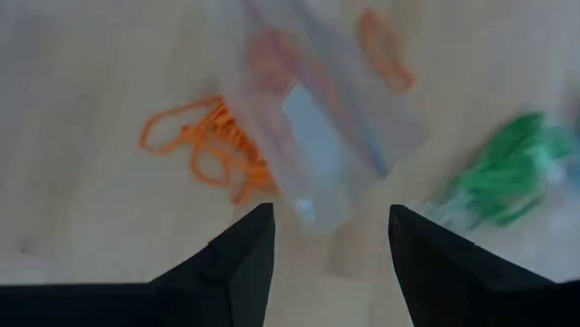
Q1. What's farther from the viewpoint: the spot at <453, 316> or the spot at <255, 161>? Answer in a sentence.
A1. Between the spot at <453, 316> and the spot at <255, 161>, the more distant from the lens is the spot at <255, 161>.

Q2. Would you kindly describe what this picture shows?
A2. The blurry picture shows a gripper above a pale surface holding translucent plastic, a tangle of orange loops, a separate orange loop and a crumpled green item.

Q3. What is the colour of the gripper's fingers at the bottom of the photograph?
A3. Black

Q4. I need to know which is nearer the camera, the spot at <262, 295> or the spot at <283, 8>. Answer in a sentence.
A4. The nearer to the camera, of the spot at <262, 295> and the spot at <283, 8>, is the spot at <262, 295>.

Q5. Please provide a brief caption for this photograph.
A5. Clear plastic and colourful items below a gripper

